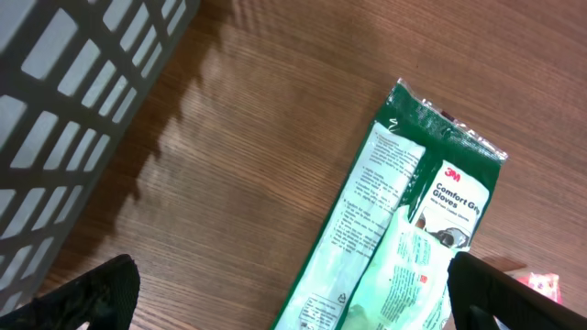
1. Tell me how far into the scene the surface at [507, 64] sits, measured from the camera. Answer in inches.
12.1 in
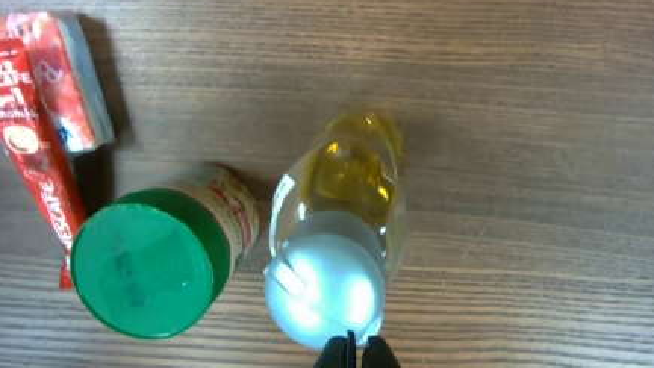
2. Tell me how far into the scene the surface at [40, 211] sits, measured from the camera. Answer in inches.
12.4 in
